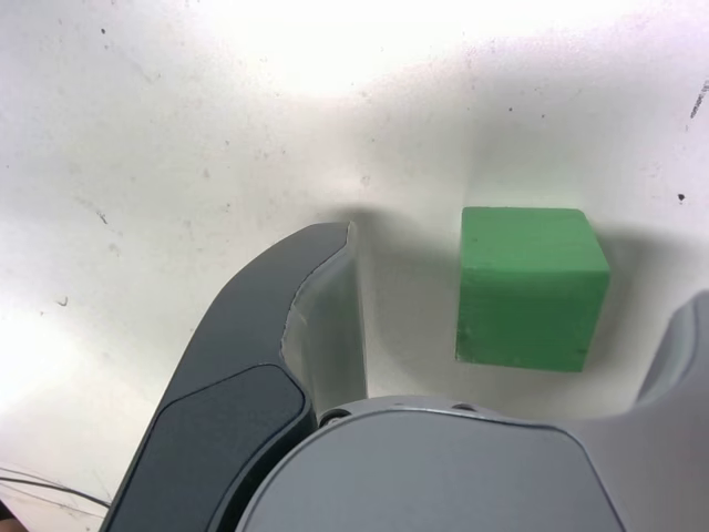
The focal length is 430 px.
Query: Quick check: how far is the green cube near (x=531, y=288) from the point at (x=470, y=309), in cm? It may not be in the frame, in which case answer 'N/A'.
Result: 1.9 cm or so.
